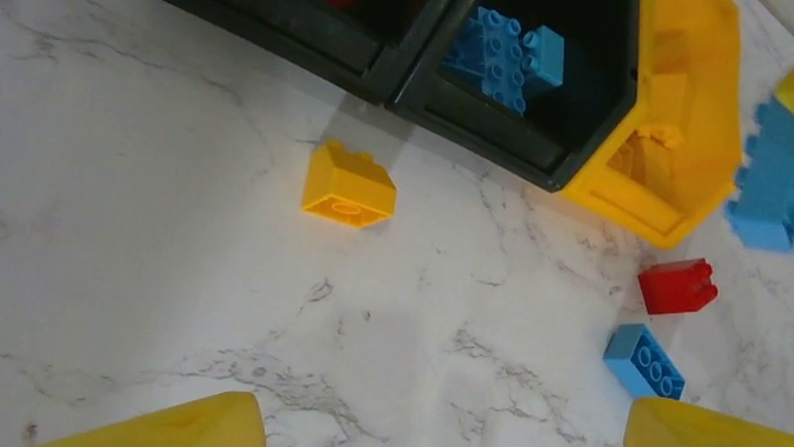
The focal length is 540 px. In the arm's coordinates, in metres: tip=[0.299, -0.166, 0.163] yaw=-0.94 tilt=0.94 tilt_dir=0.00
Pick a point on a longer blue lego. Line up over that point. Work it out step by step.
Longer blue lego: pixel (767, 214)
Going straight down, the gripper lands at: (203, 385)
Offset right in the picture ≈ 0.173 m
Offset up in the picture ≈ 0.071 m
Picture right, in the arm's axes = (cos(yaw), sin(yaw)) = (cos(-0.94), sin(-0.94)) = (0.590, -0.808)
Picture up, in the arm's axes = (-sin(yaw), cos(yaw)) = (0.808, 0.590)
Move = offset right × picture right + offset up × picture up = 0.173 × (0.590, -0.808) + 0.071 × (0.808, 0.590) = (0.159, -0.098) m
New position = tip + move = (0.299, -0.166) + (0.159, -0.098) = (0.458, -0.264) m
Length of the move = √(0.159² + (-0.098)²) = 0.187 m
Lined up before moving (within 0.02 m)? 0.187 ≥ 0.02, so no
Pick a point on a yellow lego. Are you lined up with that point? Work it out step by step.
Yellow lego: pixel (350, 191)
Going straight down, the gripper lands at: (203, 385)
Offset right in the picture ≈ 0.043 m
Offset up in the picture ≈ 0.081 m
Picture right, in the arm's axes = (cos(yaw), sin(yaw)) = (cos(-0.94), sin(-0.94)) = (0.590, -0.808)
Picture up, in the arm's axes = (-sin(yaw), cos(yaw)) = (0.808, 0.590)
Move = offset right × picture right + offset up × picture up = 0.043 × (0.590, -0.808) + 0.081 × (0.808, 0.590) = (0.091, 0.013) m
New position = tip + move = (0.299, -0.166) + (0.091, 0.013) = (0.390, -0.153) m
Length of the move = √(0.091² + 0.013²) = 0.092 m
Lined up (within 0.02 m)? 0.092 ≥ 0.02, so no
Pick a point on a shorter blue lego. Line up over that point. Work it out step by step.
Shorter blue lego: pixel (636, 356)
Going straight down, the gripper lands at: (203, 385)
Offset right in the picture ≈ 0.261 m
Offset up in the picture ≈ 0.015 m
Picture right, in the arm's axes = (cos(yaw), sin(yaw)) = (cos(-0.94), sin(-0.94)) = (0.590, -0.808)
Picture up, in the arm's axes = (-sin(yaw), cos(yaw)) = (0.808, 0.590)
Move = offset right × picture right + offset up × picture up = 0.261 × (0.590, -0.808) + 0.015 × (0.808, 0.590) = (0.166, -0.202) m
New position = tip + move = (0.299, -0.166) + (0.166, -0.202) = (0.465, -0.368) m
Length of the move = √(0.166² + (-0.202)²) = 0.261 m
Lined up before moving (within 0.02 m)? 0.261 ≥ 0.02, so no
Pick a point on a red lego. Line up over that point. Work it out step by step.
Red lego: pixel (678, 287)
Going straight down, the gripper lands at: (203, 385)
Offset right in the picture ≈ 0.306 m
Offset up in the picture ≈ 0.064 m
Picture right, in the arm's axes = (cos(yaw), sin(yaw)) = (cos(-0.94), sin(-0.94)) = (0.590, -0.808)
Picture up, in the arm's axes = (-sin(yaw), cos(yaw)) = (0.808, 0.590)
Move = offset right × picture right + offset up × picture up = 0.306 × (0.590, -0.808) + 0.064 × (0.808, 0.590) = (0.232, -0.209) m
New position = tip + move = (0.299, -0.166) + (0.232, -0.209) = (0.531, -0.375) m
Length of the move = √(0.232² + (-0.209)²) = 0.312 m
Lined up before moving (within 0.02 m)? 0.312 ≥ 0.02, so no
